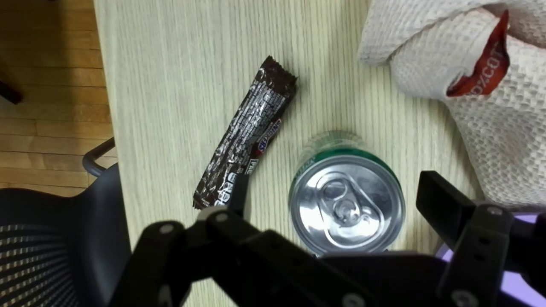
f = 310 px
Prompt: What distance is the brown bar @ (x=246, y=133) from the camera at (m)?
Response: 0.223 m

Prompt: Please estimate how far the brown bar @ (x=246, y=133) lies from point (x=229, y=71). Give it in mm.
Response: 57 mm

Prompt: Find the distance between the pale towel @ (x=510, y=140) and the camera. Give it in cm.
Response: 18.7 cm

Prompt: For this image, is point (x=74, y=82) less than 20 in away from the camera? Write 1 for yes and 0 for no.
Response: 0

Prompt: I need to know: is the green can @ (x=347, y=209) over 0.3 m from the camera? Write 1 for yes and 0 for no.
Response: 0

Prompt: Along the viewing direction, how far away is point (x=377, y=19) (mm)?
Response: 177 mm

